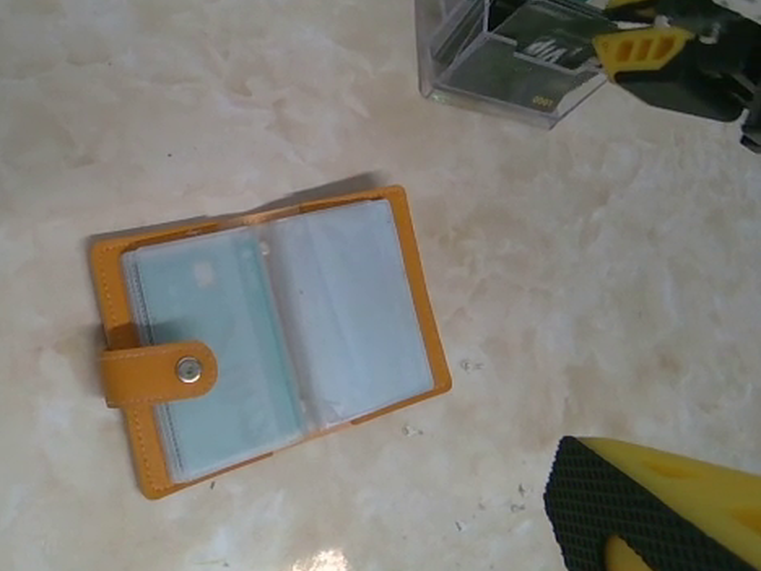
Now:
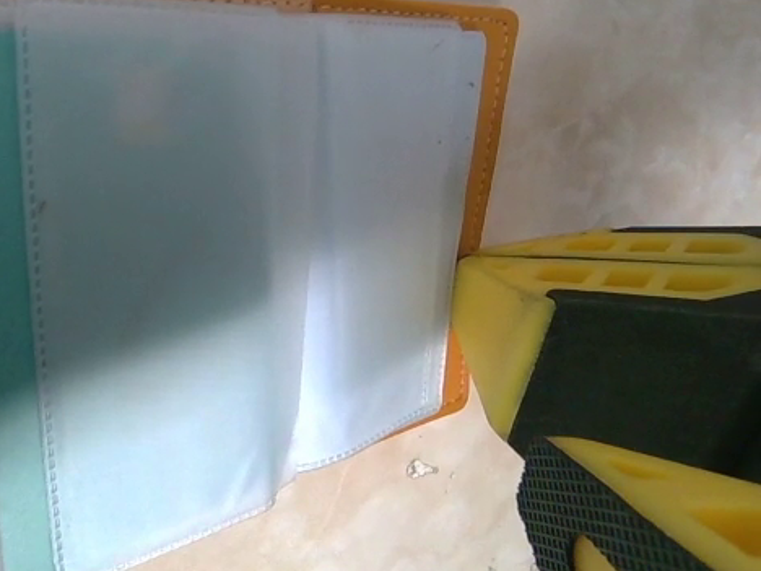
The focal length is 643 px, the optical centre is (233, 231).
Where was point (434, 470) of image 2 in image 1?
[420, 432]
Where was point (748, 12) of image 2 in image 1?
[534, 162]
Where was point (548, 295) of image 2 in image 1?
moved
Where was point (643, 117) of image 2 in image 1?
[487, 225]
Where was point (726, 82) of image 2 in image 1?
[535, 199]
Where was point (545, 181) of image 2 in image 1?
[437, 264]
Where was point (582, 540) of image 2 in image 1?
on the gripper
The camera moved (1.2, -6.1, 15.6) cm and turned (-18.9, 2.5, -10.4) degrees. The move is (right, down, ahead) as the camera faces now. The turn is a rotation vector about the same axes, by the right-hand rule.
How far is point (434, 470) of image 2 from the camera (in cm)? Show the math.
In image 1: (420, 432)
Lens distortion: small
With the camera's turn undone = (420, 432) rotated by (18.9, -2.5, 10.4) degrees = (363, 240)
Shift in y = 240 - 470 = -230 px
Pixels from centre = 240 - 231 = 9 px
Depth = (focal length * move down - pixels from centre * move ahead) / shift = (643 * (-6.1) - 9 * 15.6) / (-230) = (-3922.3 - 140.4) / (-230) = -4062.7 / (-230) = 17.7 cm
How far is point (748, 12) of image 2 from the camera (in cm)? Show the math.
In image 1: (534, 162)
Lens distortion: too large to triangulate
Depth ≈ 21.0 cm
